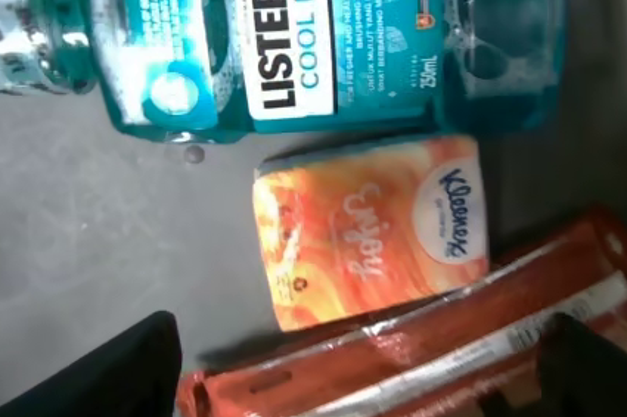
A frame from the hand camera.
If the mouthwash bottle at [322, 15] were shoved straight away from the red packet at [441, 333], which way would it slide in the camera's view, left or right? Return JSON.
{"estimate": "left"}

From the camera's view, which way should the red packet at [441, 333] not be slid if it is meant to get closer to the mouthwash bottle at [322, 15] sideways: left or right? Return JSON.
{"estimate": "right"}

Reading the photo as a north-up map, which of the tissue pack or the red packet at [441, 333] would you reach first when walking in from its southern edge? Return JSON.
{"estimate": "the red packet"}

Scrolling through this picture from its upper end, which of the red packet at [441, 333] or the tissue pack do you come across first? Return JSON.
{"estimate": "the tissue pack"}

